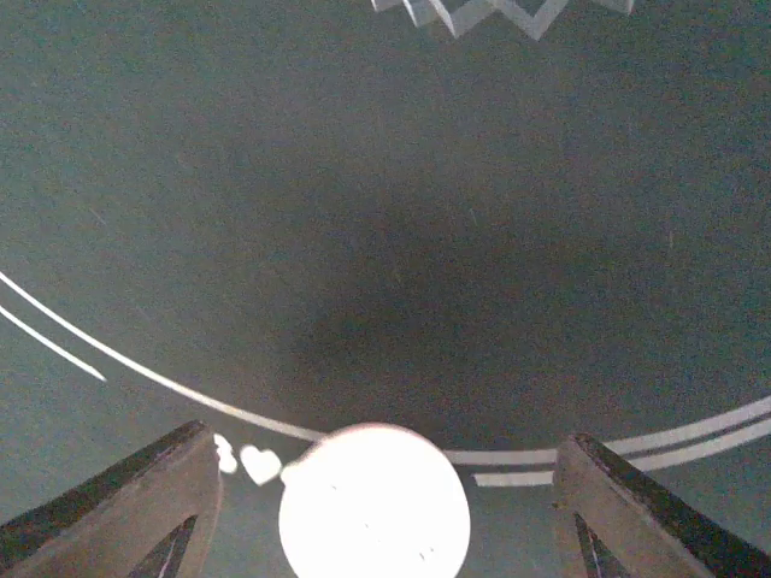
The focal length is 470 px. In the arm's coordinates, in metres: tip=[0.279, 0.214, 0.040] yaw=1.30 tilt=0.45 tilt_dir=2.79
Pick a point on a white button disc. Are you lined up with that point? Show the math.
White button disc: at (374, 508)
Spot straight below the gripper: (388, 422)
Offset right in the image ≈ -0.003 m
Offset up in the image ≈ -0.022 m
Image right, in the arm's axes = (cos(yaw), sin(yaw)) = (cos(1.30), sin(1.30)) = (0.267, 0.964)
Image up, in the arm's axes = (-sin(yaw), cos(yaw)) = (-0.964, 0.267)
Move = offset right × image right + offset up × image up = -0.003 × (0.267, 0.964) + (-0.022) × (-0.964, 0.267) = (0.020, -0.009) m
New position = tip + move = (0.279, 0.214) + (0.020, -0.009) = (0.299, 0.205) m
Length of the move = √(0.020² + (-0.009)²) = 0.022 m
Lined up (within 0.02 m)? 0.022 ≥ 0.02, so no
